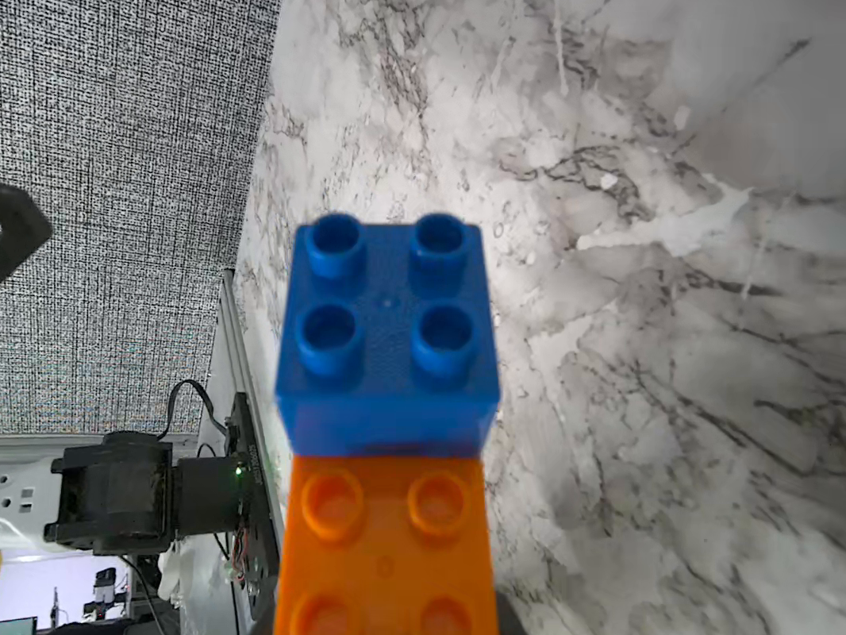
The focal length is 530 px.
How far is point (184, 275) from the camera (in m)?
0.730
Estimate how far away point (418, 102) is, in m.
0.258
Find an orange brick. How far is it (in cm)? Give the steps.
Position in the image: (388, 601)
Opposite edges: (280, 575), (491, 580)
Span in the image = sqrt((491 - 280)^2 + (580 - 575)^2) = 211 px
Physical span: about 2.8 cm
Depth = focal length * physical span / span in the image = 530 * 2.8 / 211 = 7.0 cm
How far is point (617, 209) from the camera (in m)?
0.149
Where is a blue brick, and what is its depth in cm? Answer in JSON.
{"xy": [388, 347], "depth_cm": 7.6}
